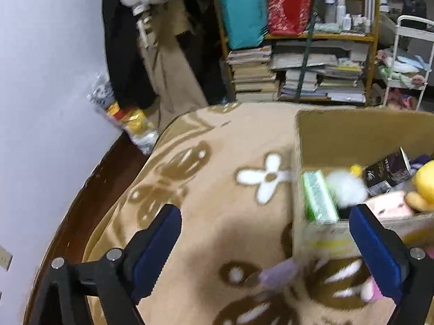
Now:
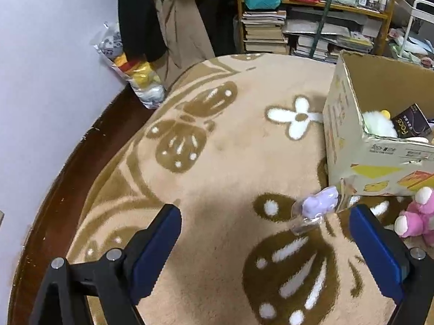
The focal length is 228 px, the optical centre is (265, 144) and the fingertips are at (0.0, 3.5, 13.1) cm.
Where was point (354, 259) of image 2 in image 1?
[320, 321]
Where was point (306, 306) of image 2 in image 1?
out of view
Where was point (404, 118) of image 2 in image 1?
[384, 162]
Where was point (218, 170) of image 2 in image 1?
[189, 238]
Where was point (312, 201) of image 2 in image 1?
[273, 271]
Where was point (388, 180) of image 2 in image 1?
[351, 248]
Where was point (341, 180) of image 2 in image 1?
[302, 250]
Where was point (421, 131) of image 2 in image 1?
[400, 178]
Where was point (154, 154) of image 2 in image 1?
[136, 219]
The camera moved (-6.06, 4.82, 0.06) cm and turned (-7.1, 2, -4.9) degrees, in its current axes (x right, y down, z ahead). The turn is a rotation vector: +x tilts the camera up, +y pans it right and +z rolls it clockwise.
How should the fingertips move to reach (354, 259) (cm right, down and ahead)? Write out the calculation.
In image 1: (320, 321)
Lens distortion: too large to triangulate
Estimated depth ≈ 21.3 cm
Right of the camera ≈ 9.8 cm
Down from the camera ≈ 12.8 cm
Offset = (right, down, depth) − fingertips = (9.8, 12.8, 21.3) − (0.0, 3.5, 13.1) = (9.8, 9.3, 8.2) cm
Between the fingers? no
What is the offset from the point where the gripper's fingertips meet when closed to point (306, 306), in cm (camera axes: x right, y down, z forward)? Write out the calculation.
In image 1: out of view, so can't triangulate
Estimated depth ≈ 18.2 cm
Right of the camera ≈ 4.1 cm
Down from the camera ≈ 16.3 cm
Offset = (right, down, depth) − fingertips = (4.1, 16.3, 18.2) − (0.0, 3.5, 13.1) = (4.1, 12.8, 5.1) cm
Between the fingers? no
